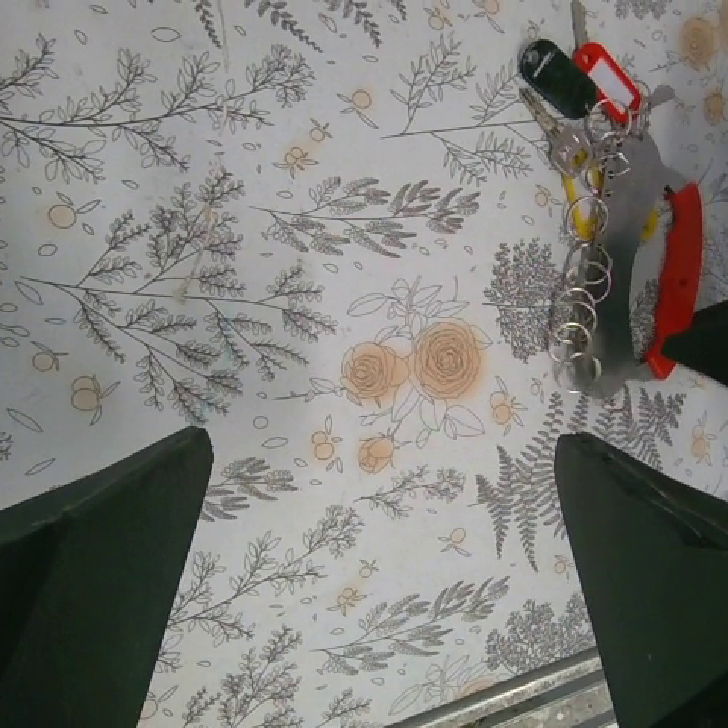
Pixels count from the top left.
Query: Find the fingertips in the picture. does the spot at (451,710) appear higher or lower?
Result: lower
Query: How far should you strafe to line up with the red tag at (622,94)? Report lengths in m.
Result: right: 0.131 m
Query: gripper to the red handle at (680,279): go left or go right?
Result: right
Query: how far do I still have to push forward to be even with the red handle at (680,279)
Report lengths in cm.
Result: 18.4 cm
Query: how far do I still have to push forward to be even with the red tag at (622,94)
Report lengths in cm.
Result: 24.5 cm
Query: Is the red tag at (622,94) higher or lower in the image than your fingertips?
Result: higher
